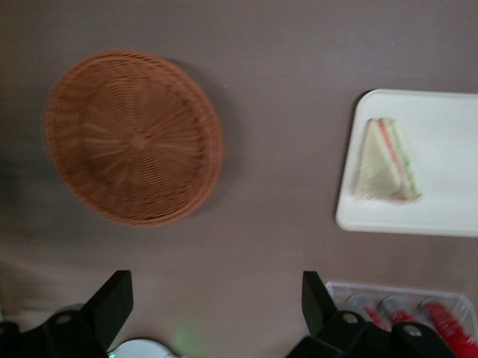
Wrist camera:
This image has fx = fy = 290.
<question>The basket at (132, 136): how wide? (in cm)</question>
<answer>29</answer>
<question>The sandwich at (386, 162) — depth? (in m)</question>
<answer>0.52</answer>
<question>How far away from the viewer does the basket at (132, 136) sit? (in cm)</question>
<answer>51</answer>
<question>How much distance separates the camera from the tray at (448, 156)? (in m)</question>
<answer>0.52</answer>
